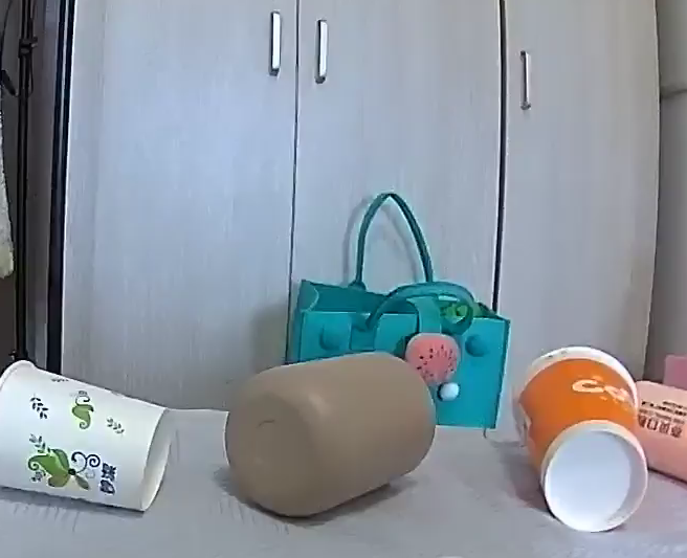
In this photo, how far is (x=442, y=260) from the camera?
1.232 m

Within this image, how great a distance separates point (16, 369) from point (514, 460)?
32.5 centimetres

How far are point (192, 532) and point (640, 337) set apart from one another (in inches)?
47.55

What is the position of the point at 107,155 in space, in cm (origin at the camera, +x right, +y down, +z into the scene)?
(-33.0, -18.2, 107.2)

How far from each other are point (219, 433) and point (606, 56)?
1112 millimetres

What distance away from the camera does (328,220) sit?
3.850 feet

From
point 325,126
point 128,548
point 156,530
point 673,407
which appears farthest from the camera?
point 325,126

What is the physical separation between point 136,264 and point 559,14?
835 millimetres

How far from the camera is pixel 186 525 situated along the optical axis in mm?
343

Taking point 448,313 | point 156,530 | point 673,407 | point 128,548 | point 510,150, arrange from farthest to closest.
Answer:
1. point 510,150
2. point 448,313
3. point 673,407
4. point 156,530
5. point 128,548

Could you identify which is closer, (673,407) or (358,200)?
(673,407)

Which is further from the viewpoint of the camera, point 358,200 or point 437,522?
point 358,200

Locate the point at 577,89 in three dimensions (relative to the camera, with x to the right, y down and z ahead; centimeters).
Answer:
(41.6, -33.2, 129.4)

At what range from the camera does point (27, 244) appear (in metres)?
1.215

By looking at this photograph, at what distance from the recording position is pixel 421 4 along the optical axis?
3.934ft

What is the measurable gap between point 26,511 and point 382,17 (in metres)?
1.019

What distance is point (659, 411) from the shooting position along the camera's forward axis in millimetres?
511

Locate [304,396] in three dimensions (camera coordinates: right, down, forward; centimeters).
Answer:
(-1.8, 5.4, 36.1)

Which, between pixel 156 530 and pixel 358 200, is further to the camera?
pixel 358 200

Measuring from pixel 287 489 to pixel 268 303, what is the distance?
2.627ft

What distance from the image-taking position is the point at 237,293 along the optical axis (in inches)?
44.86

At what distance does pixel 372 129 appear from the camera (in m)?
1.186

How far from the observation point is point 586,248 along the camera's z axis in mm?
1317
